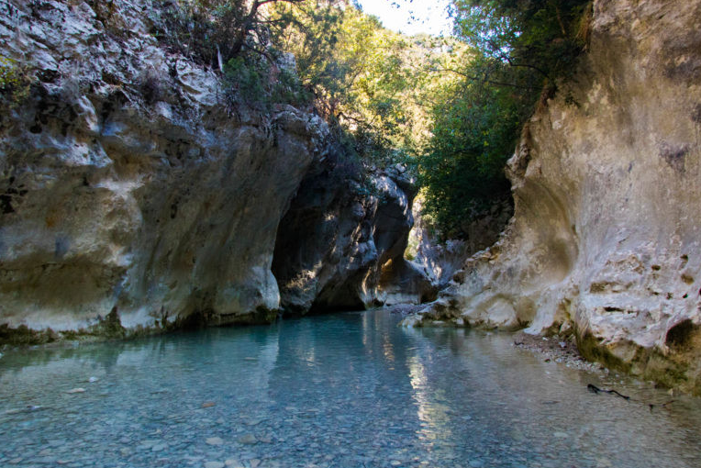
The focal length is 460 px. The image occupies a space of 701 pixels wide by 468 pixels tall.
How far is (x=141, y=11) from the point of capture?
10.4 m

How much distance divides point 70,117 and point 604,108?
9.43m

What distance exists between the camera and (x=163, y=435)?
3422mm

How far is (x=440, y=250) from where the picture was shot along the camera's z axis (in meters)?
35.9

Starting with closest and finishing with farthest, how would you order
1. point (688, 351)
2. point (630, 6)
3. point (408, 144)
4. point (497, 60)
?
1. point (688, 351)
2. point (630, 6)
3. point (497, 60)
4. point (408, 144)

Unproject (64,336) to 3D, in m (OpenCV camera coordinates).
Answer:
(-5.46, 1.95, 8.78)

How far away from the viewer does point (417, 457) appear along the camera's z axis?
3.04 m

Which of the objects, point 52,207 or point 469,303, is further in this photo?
point 469,303

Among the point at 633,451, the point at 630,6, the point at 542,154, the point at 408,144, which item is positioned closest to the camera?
the point at 633,451

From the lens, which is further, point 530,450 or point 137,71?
point 137,71

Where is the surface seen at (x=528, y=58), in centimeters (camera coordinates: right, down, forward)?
(403, -398, 1043)

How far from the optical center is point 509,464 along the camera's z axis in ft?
9.58

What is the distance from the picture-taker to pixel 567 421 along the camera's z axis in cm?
380

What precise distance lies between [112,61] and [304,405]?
8416 mm

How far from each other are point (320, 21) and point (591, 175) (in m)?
10.3

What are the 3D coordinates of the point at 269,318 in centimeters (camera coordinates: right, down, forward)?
(-267, 277, 1517)

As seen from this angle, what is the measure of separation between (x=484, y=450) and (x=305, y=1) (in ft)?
45.7

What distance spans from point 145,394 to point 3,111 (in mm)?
5650

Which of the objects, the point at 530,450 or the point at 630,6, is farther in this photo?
the point at 630,6

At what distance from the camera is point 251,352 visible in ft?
26.4

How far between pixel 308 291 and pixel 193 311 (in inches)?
282

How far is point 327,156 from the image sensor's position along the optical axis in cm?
1659

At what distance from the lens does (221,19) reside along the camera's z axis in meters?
12.1
